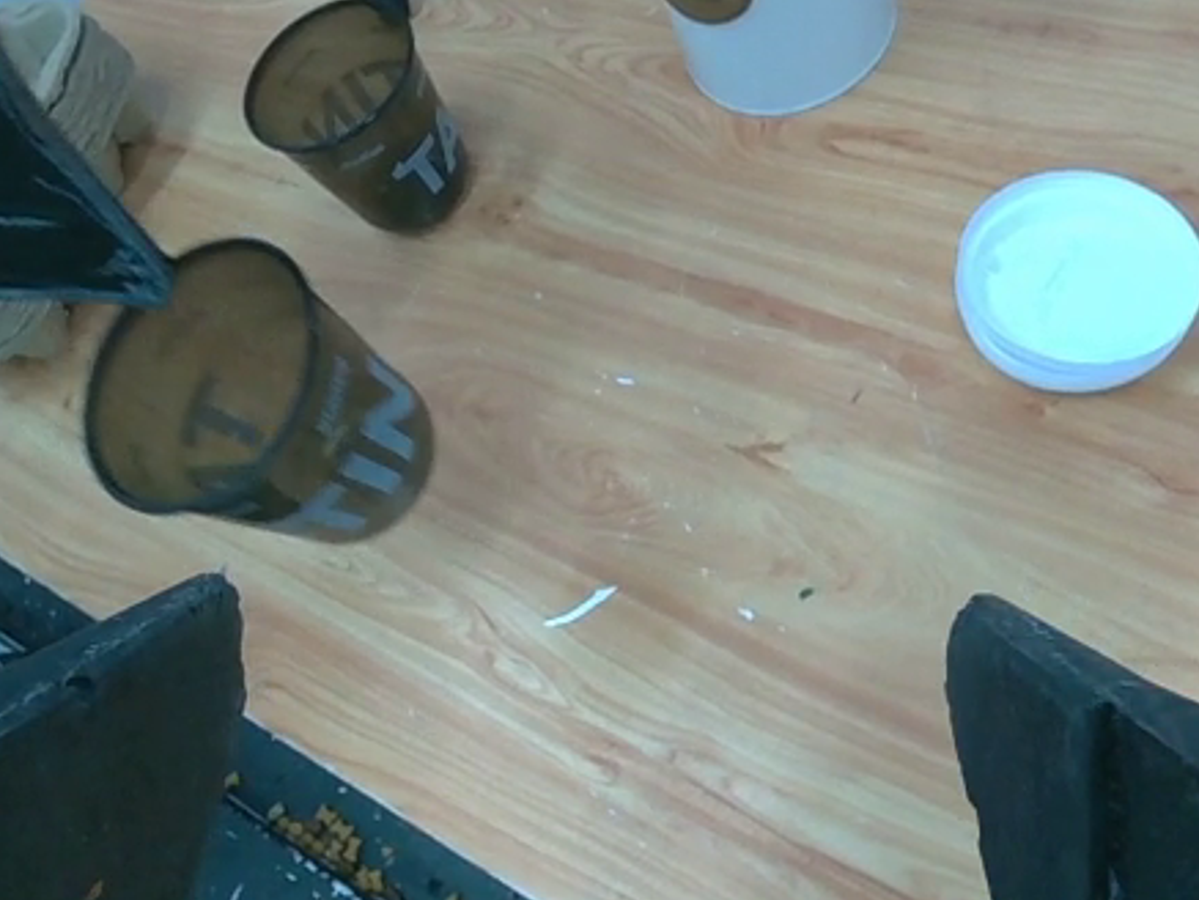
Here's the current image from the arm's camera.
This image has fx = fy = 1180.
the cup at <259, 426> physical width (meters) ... 0.100
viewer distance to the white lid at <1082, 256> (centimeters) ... 46.5
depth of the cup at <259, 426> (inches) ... 14.3
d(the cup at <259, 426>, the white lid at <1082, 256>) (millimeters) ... 318
